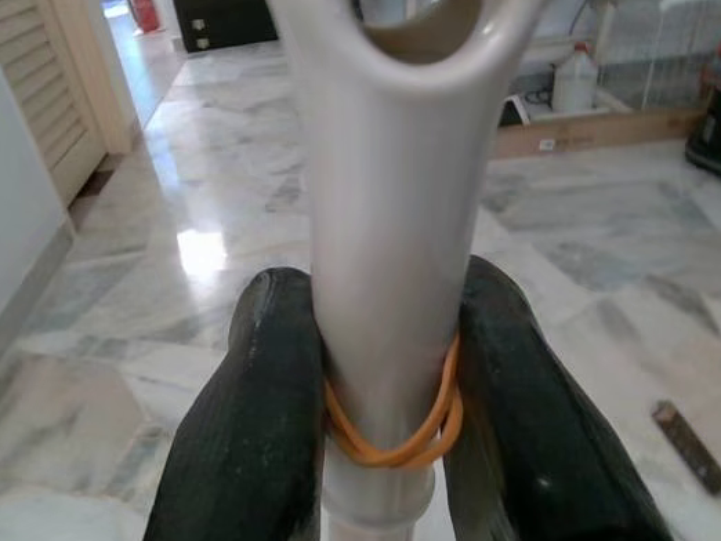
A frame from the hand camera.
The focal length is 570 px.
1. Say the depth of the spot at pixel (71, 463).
994 millimetres, roughly.
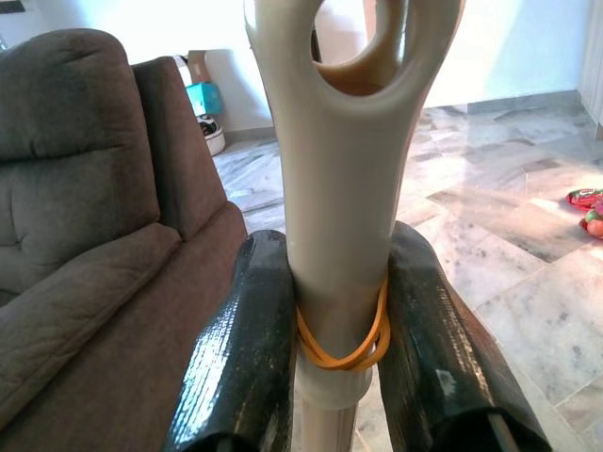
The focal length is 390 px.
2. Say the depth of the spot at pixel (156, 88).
822 millimetres, roughly.
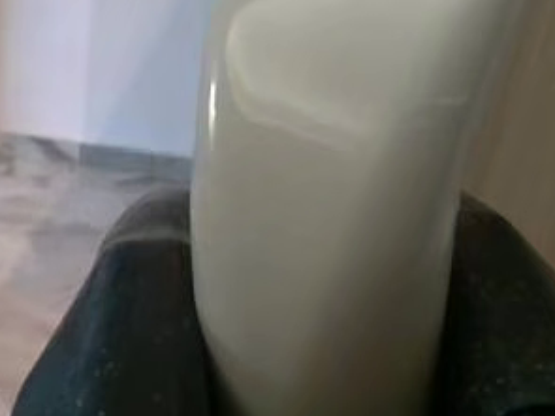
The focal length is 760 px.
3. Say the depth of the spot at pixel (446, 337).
67 millimetres, roughly.
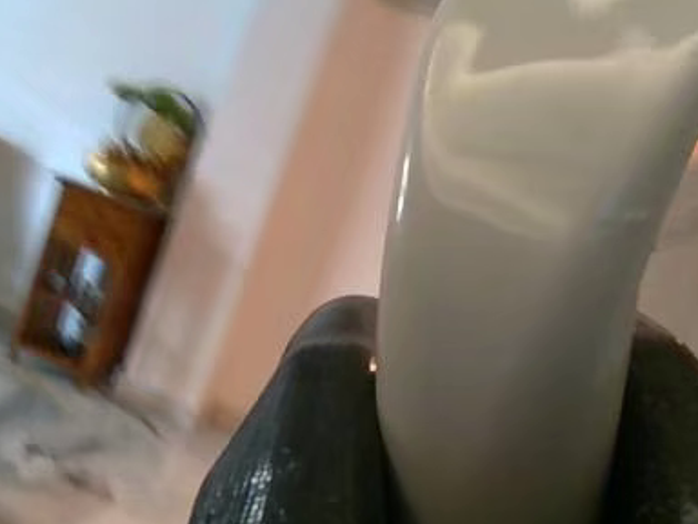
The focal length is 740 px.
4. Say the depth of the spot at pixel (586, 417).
58 millimetres, roughly.
